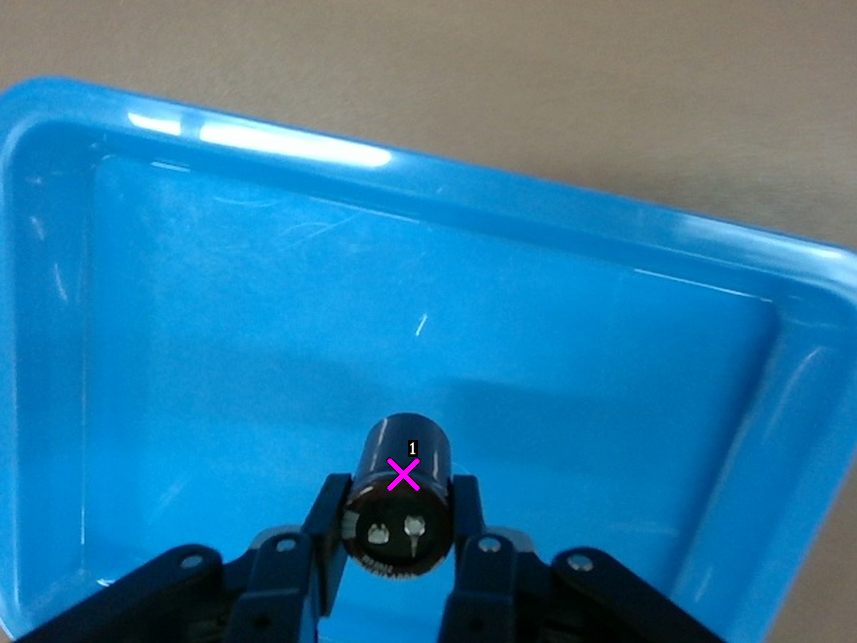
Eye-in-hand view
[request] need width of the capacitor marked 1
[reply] Side to side, the width of the capacitor marked 1 is about 2.7cm.
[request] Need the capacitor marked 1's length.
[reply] At full length, the capacitor marked 1 measures close to 5.0cm.
